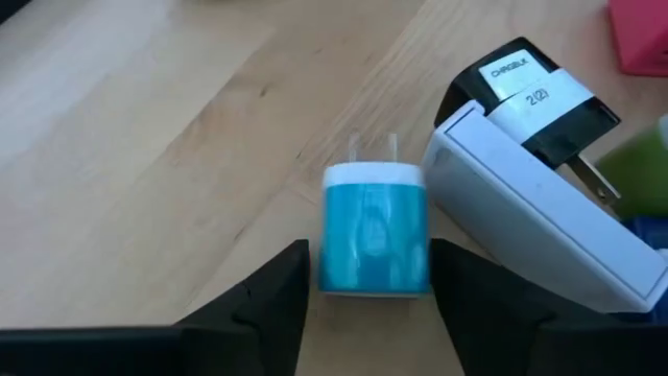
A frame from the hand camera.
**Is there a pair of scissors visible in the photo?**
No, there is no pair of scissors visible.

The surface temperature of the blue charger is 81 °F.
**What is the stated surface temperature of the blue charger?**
81 °F

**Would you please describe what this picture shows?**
A gripper with black fingers is positioned around a small blue and white plug charger on a wooden surface, with a white object, a black plug bearing pale labels, and other items to the right.

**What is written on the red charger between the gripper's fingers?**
That charger is blue, not red.

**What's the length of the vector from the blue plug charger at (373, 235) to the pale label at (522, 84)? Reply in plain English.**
About 6.1 centimetres, straight-line.

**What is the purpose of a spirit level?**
A spirit level is used to check whether a surface is horizontal or vertical.

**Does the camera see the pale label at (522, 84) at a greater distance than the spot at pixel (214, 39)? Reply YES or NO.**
NO

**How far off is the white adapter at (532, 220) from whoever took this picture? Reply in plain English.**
Approximately 8.3 centimetres.

